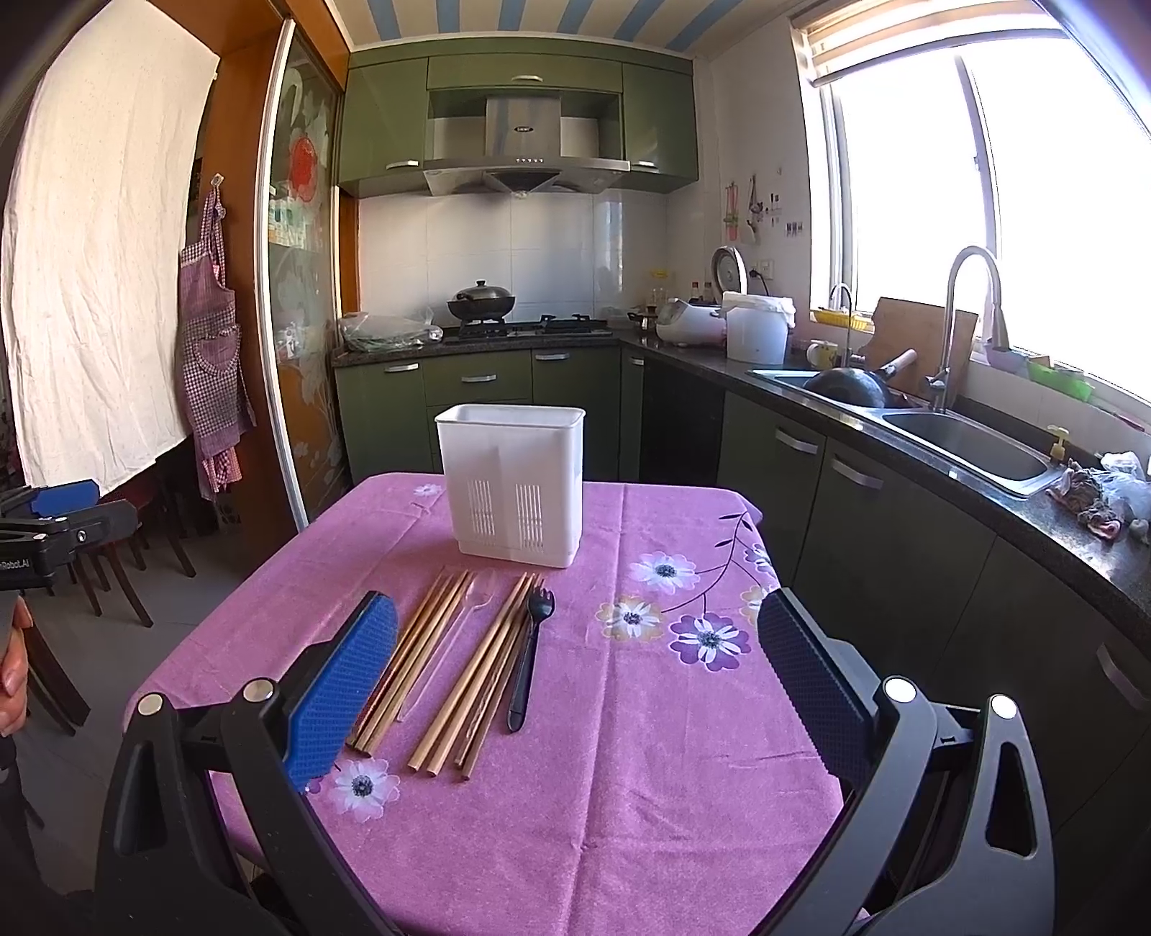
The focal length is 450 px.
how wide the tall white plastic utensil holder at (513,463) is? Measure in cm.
About 14.1 centimetres, judging by the image.

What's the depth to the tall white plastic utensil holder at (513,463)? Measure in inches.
About 16.6 inches.

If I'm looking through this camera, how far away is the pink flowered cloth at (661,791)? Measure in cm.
22.7 centimetres from the camera.

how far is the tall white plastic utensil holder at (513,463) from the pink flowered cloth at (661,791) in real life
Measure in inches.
That's roughly 12.2 inches.

